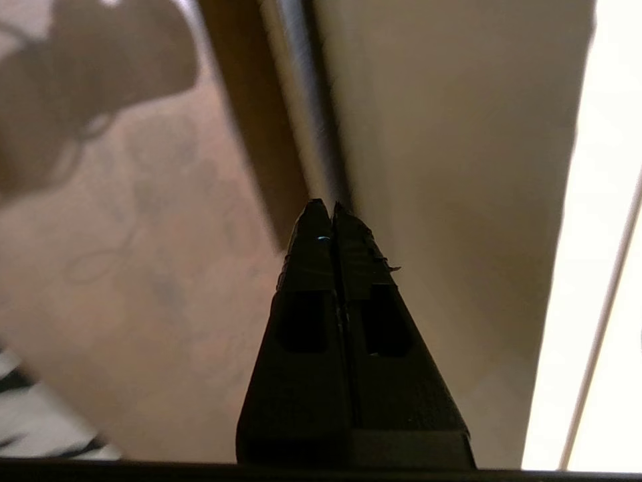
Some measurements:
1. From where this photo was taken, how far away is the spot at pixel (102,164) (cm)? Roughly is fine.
Roughly 46cm.
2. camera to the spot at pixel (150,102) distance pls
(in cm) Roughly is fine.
That's 45cm.
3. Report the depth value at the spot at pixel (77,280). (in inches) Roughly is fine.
Depth: 21in.
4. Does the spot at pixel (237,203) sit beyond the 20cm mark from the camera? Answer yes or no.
yes
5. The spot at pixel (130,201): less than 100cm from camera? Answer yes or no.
yes
